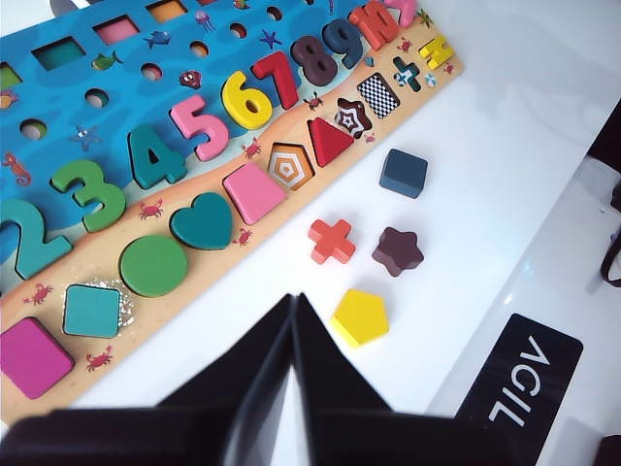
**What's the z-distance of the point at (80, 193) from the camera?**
22.8cm.

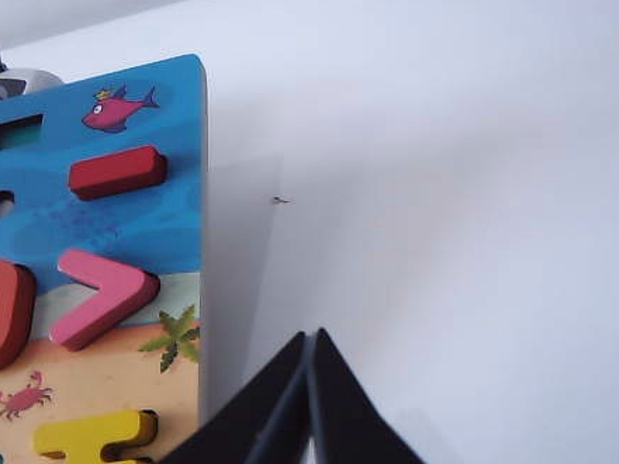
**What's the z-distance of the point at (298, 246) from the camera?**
25.8cm.

